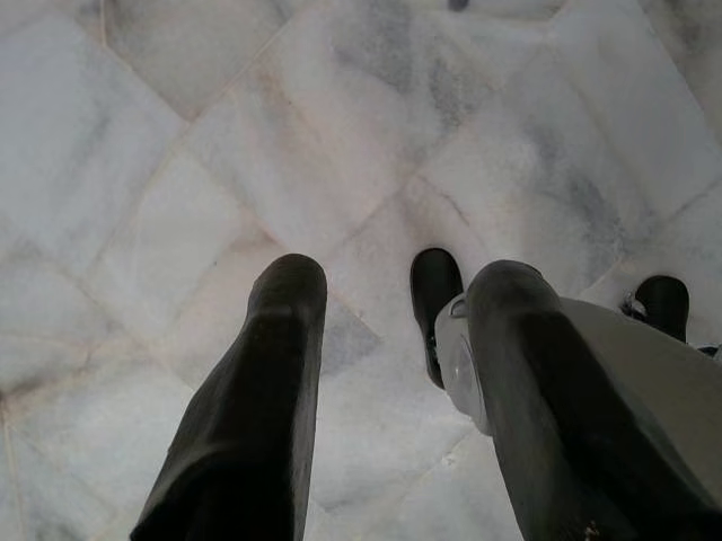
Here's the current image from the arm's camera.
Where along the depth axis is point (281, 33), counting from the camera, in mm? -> 620 mm
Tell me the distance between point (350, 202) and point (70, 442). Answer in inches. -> 22 in
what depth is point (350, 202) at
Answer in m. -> 0.63 m
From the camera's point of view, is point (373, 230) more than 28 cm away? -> yes
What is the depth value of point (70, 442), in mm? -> 696 mm
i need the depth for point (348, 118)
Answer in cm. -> 63 cm
